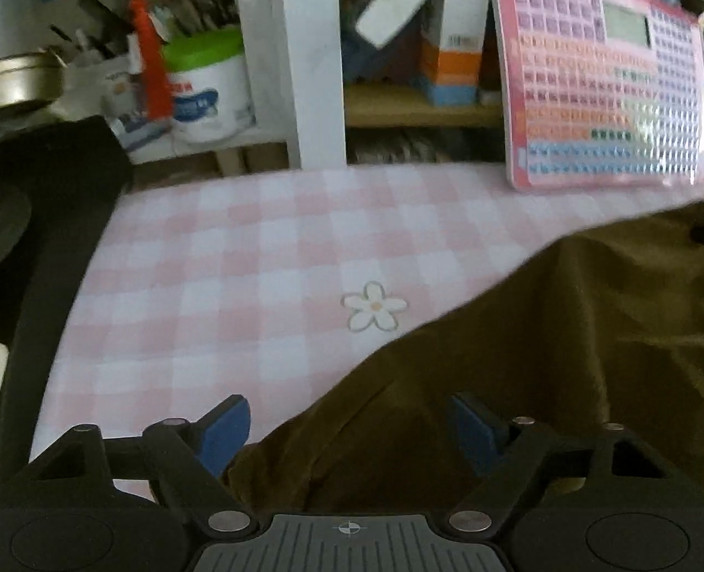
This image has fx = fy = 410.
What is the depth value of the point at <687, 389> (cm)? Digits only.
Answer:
16.8
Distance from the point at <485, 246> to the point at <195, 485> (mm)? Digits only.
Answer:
253
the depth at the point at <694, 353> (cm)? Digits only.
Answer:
19.1
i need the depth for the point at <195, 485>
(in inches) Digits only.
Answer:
2.7
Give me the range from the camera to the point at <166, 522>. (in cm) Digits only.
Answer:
5.4
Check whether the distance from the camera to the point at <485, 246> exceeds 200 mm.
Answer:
yes
